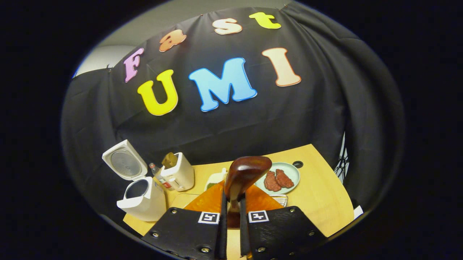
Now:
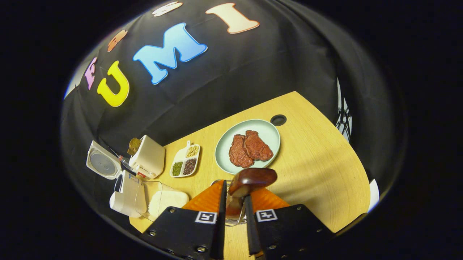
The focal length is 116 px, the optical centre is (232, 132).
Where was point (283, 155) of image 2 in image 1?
[299, 187]
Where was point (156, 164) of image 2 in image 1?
[188, 180]
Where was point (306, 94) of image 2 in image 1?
[318, 147]
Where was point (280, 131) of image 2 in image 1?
[300, 171]
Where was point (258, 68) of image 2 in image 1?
[289, 122]
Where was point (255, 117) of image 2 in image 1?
[280, 160]
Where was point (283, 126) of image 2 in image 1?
[300, 169]
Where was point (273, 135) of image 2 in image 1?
[295, 173]
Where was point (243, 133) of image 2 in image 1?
[273, 170]
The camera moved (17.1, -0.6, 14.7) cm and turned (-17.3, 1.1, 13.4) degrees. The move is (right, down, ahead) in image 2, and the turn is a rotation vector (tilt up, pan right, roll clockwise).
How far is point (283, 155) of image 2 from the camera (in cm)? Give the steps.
Match in image 1: (299, 187)
Lens distortion: too large to triangulate
Estimated depth ~ 26.8 cm
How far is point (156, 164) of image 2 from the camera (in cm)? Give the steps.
Match in image 1: (188, 180)
Lens distortion: too large to triangulate
Estimated depth ~ 45.2 cm
